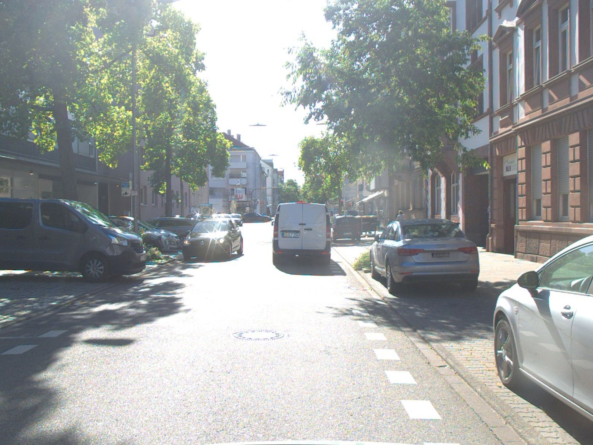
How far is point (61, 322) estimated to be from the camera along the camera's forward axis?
29.5 feet

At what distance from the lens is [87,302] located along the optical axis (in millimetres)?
11317

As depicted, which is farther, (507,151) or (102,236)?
(507,151)

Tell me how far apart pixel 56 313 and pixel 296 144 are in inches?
1294

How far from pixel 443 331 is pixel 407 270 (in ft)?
11.2

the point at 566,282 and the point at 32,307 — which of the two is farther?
the point at 32,307

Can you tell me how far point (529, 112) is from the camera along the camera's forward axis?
19.0 meters

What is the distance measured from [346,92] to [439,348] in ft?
35.8

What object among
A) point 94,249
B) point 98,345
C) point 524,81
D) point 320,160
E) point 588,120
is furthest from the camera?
point 320,160

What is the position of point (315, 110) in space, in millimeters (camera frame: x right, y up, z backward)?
(517, 2958, -16614)

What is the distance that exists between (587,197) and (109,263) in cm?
1212

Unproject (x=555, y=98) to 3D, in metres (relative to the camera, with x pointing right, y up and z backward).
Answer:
(7.33, 3.33, -17.04)

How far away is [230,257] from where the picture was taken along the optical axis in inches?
857

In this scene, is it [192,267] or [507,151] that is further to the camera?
[507,151]

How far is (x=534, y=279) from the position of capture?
489 cm

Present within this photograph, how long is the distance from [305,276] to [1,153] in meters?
19.1

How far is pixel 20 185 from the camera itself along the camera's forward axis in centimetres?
2944

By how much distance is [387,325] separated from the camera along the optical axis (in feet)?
28.5

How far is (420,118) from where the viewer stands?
16617 millimetres

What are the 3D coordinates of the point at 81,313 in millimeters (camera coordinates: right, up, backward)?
(-3536, -1430, -9776)

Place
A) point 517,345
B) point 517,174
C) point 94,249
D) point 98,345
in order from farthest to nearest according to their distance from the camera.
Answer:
1. point 517,174
2. point 94,249
3. point 98,345
4. point 517,345

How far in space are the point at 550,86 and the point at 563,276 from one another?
14.3m

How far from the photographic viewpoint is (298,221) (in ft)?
59.7
